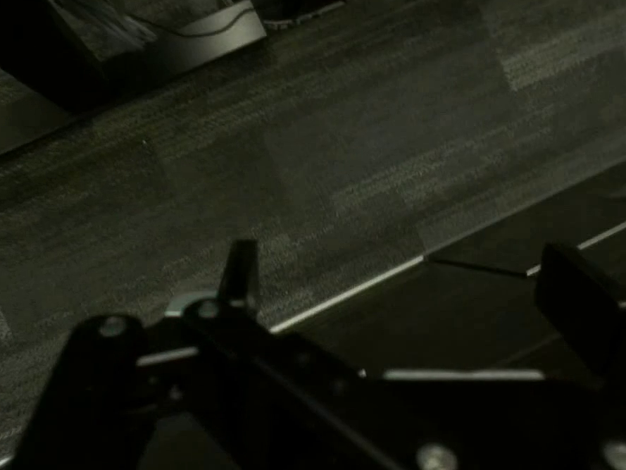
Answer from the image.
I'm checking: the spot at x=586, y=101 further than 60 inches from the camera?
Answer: nope
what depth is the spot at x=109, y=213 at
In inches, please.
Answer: Roughly 39.0 inches from the viewpoint.
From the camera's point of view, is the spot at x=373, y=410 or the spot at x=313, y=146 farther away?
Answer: Probably the spot at x=313, y=146.
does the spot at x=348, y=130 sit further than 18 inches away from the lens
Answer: yep
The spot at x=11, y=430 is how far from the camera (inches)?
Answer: About 38.5 inches from the camera.
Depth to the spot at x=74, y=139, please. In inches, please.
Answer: 38.3 inches from the camera.
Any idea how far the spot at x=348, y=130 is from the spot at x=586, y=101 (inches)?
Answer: Approximately 20.7 inches.
